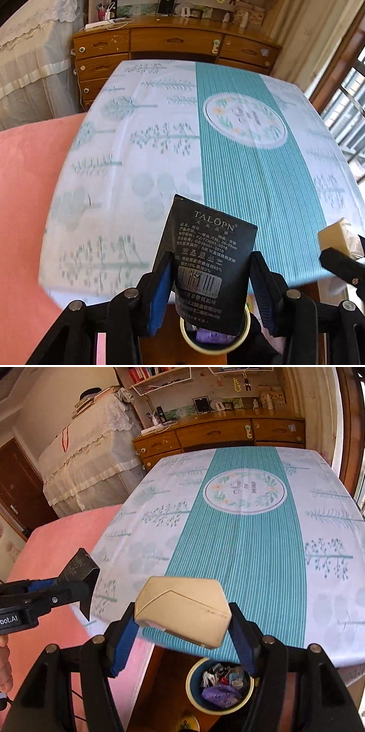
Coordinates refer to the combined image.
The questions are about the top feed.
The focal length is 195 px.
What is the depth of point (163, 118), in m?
0.345
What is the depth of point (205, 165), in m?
0.311
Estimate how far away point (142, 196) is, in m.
0.263
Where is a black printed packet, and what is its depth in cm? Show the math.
Pixel: (209, 263)
Opposite edges: (174, 260), (248, 273)
Size in pixels = √((248 − 174)² + (273 − 260)²) = 75 px
Real size ≈ 4.4 cm
Distance = focal length × real size / size in pixels = 195 × 4.4 / 75 = 11.4 cm
